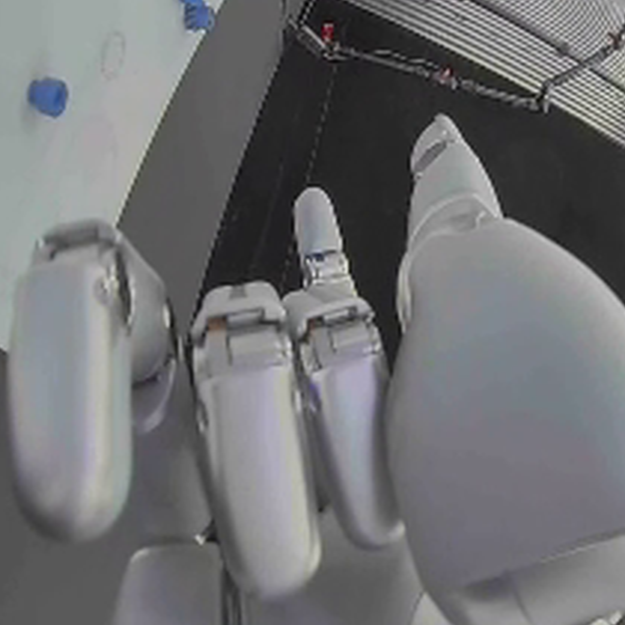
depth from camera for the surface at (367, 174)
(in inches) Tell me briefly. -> The camera is separated from the surface at (367, 174) by 38.5in.
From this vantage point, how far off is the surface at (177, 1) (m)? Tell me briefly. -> The z-distance from the camera to the surface at (177, 1) is 0.264m.
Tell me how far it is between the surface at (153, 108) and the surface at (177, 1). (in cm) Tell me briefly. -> The surface at (153, 108) and the surface at (177, 1) are 6.6cm apart.
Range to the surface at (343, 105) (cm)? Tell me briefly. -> The surface at (343, 105) lies at roughly 101.7cm from the camera.
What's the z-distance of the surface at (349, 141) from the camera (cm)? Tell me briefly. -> The surface at (349, 141) is at a depth of 99.7cm.
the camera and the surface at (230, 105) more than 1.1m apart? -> no
